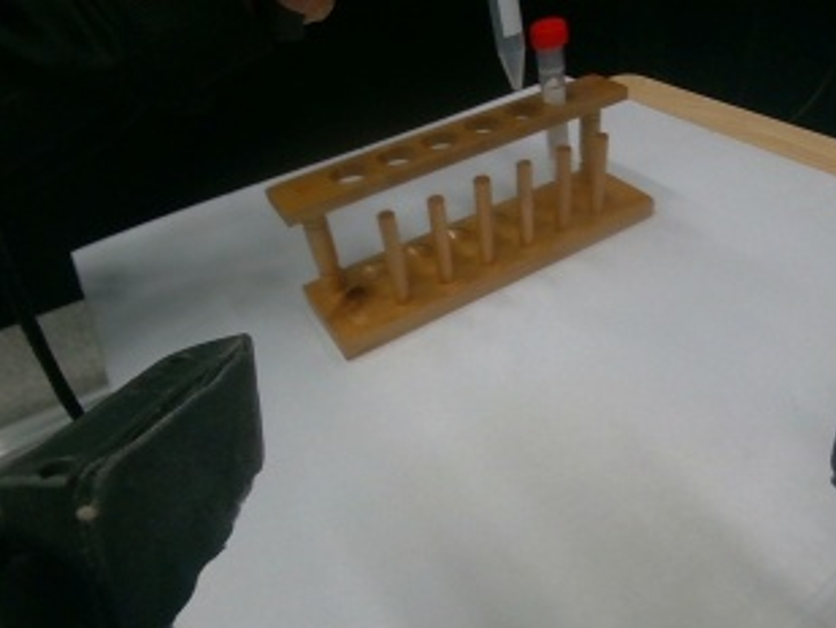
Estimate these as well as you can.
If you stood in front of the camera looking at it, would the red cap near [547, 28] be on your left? yes
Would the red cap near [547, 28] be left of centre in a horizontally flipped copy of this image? yes
